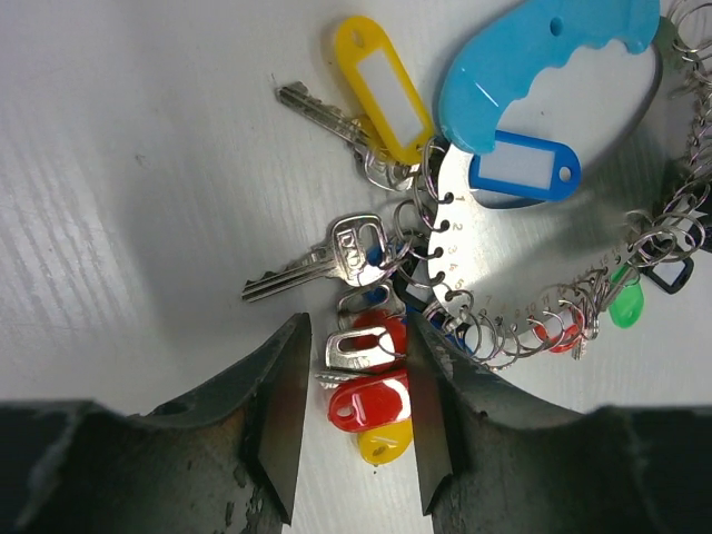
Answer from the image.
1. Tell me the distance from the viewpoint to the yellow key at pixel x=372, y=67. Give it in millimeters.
132 mm.
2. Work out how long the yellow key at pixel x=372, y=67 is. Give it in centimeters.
4.4 cm.
